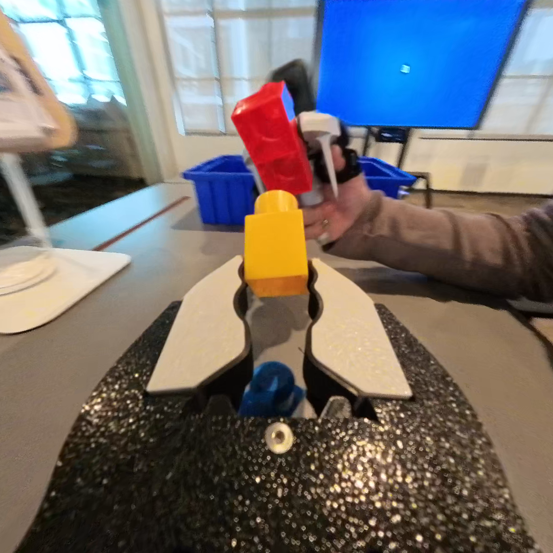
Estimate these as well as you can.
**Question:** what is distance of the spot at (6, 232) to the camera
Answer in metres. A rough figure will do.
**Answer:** about 2.23m

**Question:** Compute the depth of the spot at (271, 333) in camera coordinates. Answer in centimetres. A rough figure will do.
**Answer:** about 24cm

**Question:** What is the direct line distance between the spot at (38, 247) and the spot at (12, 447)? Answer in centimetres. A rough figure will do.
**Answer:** about 33cm

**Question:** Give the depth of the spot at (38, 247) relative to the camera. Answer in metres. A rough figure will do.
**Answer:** about 0.36m

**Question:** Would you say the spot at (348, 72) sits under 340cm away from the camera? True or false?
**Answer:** true

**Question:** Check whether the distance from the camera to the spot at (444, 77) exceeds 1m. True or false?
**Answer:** true

